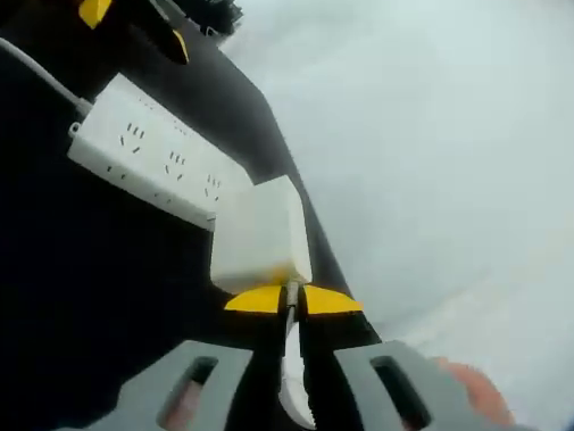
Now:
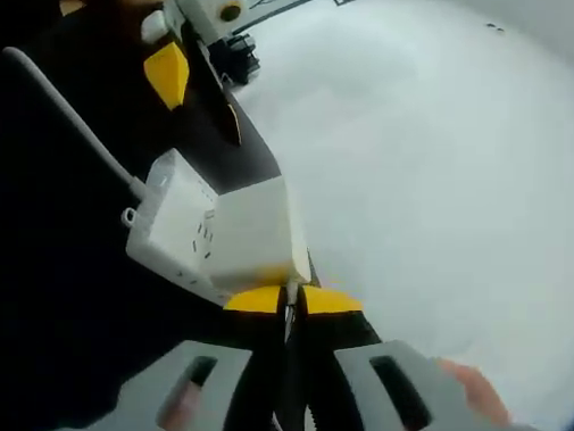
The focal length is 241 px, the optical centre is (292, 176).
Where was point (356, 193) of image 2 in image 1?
[346, 118]
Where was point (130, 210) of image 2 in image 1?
[75, 124]
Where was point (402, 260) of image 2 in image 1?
[400, 183]
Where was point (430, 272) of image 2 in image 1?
[431, 195]
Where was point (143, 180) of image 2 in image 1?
[90, 101]
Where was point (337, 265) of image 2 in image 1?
[332, 193]
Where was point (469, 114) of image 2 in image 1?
[461, 34]
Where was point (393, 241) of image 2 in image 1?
[389, 163]
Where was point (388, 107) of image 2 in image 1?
[373, 33]
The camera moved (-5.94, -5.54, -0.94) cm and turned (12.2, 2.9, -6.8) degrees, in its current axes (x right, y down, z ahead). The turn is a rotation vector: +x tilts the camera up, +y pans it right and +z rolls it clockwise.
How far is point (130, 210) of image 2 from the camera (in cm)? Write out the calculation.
In image 1: (75, 124)
Lens distortion: too large to triangulate
Estimated depth: about 13.1 cm
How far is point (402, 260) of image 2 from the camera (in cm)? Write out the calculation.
In image 1: (400, 183)
Lens distortion: too large to triangulate
Estimated depth: about 54.4 cm
